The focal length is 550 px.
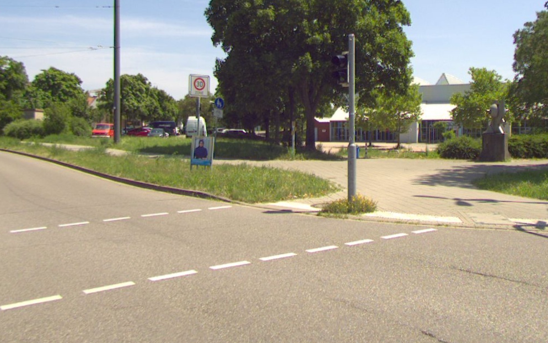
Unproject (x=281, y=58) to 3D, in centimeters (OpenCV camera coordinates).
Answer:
(40, -559, 2777)

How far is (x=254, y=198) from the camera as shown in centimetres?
1144

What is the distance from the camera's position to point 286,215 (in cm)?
981

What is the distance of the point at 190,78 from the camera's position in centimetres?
1647

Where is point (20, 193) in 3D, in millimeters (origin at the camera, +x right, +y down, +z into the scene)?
(-6209, 498, 13706)

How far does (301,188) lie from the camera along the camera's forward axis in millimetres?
12756

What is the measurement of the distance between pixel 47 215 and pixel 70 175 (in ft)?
29.4

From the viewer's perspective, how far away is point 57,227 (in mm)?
8809

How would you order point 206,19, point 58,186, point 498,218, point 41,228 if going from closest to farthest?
point 41,228 < point 498,218 < point 58,186 < point 206,19

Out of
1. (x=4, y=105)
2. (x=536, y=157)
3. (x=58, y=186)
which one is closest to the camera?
(x=58, y=186)

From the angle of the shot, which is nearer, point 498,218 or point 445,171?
point 498,218

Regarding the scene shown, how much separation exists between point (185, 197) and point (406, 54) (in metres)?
22.2

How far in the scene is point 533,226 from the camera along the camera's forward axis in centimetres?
871

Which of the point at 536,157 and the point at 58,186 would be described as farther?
the point at 536,157

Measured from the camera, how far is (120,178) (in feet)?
52.8

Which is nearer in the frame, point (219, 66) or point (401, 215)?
point (401, 215)

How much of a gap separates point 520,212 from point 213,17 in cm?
2490

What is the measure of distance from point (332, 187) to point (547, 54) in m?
35.8

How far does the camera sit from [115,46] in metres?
35.7

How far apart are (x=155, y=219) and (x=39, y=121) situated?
5127 cm

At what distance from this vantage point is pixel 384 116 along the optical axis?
6963cm

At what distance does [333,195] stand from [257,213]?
9.91ft

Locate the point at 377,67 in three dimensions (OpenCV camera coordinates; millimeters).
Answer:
(6722, -6499, 34878)
